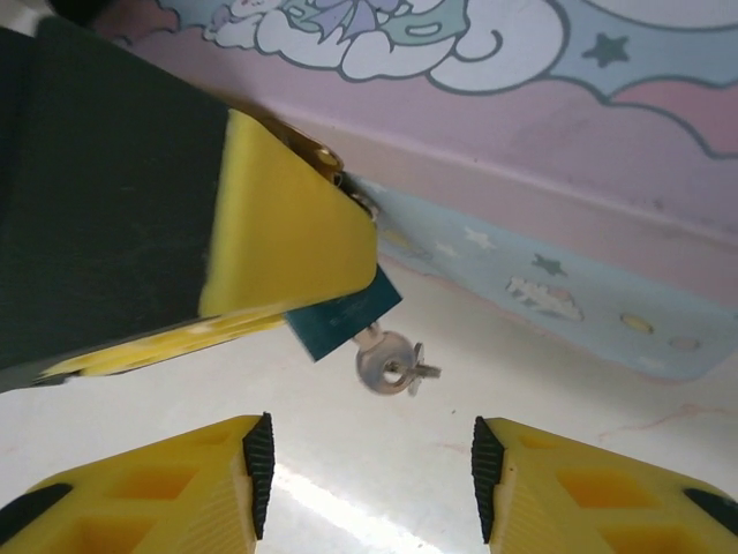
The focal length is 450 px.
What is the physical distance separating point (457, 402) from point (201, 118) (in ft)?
0.450

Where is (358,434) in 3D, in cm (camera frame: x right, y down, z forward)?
(-0.3, 6.5, 18.3)

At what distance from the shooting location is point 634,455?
15.0 cm

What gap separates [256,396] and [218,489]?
0.460ft

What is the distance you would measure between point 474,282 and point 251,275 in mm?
61

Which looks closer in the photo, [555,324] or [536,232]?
[536,232]

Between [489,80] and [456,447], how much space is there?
13.9 cm

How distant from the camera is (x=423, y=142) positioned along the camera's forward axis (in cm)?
7.0

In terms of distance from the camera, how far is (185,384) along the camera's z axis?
8.39 inches

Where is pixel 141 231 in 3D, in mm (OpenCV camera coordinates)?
(-34, -7, 68)

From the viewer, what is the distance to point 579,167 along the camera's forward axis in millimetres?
60

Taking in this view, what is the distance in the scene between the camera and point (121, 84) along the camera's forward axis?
2.79 inches

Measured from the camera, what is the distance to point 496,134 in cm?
6.5

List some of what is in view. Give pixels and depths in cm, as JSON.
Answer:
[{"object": "padlock", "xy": [346, 320], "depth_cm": 10.0}, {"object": "key", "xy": [390, 362], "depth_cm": 10.7}, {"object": "tin", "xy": [554, 139], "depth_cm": 6.2}]

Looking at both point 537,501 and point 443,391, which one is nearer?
point 537,501

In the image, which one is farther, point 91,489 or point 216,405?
point 216,405

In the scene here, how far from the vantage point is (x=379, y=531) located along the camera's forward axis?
175 millimetres

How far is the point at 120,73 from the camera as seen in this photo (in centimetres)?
7.1
